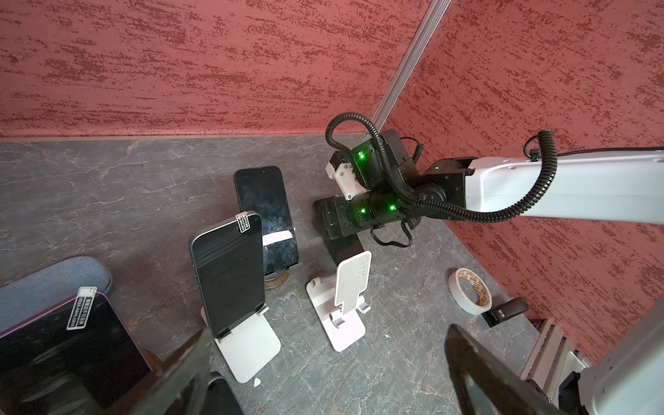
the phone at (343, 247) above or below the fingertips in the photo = above
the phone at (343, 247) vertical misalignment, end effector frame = 200 millimetres down
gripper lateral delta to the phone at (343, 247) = 33 millimetres right
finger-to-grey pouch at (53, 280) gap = 353 millimetres
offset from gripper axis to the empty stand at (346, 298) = 29 millimetres right, then 183 millimetres down
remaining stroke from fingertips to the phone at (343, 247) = 333 millimetres
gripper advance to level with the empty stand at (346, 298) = 191 millimetres
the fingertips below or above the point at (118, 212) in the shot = below
